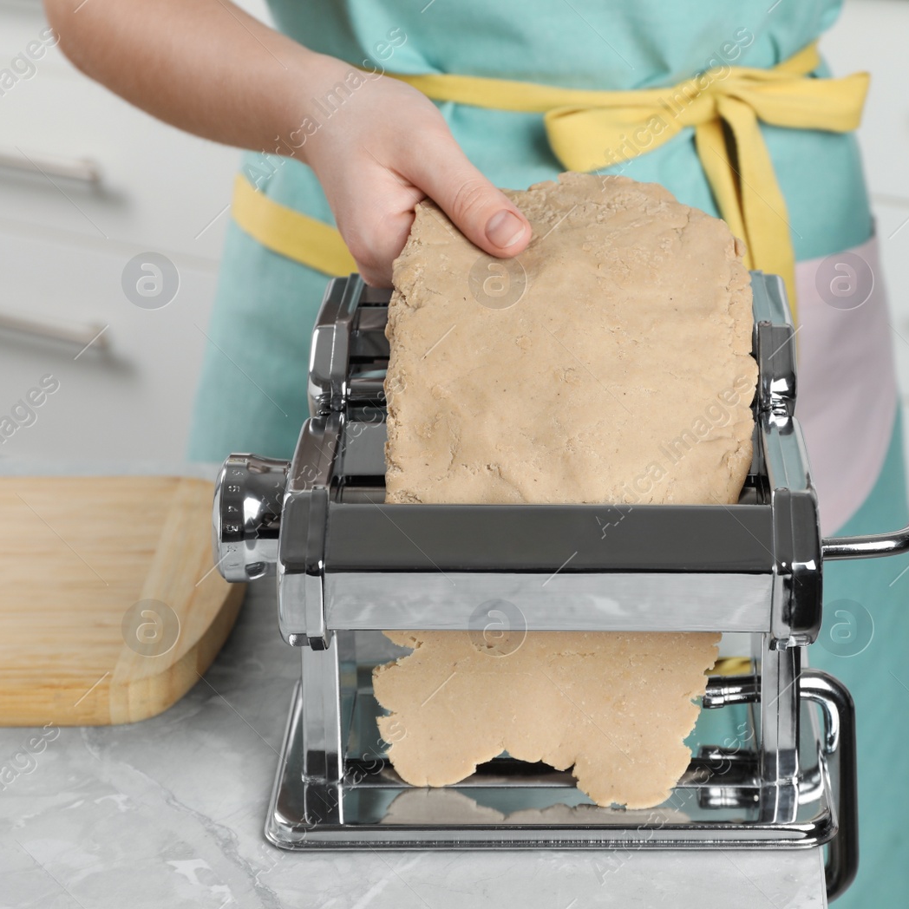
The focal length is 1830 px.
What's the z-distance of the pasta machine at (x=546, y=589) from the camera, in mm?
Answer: 641
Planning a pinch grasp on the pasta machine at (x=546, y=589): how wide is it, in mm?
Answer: 233
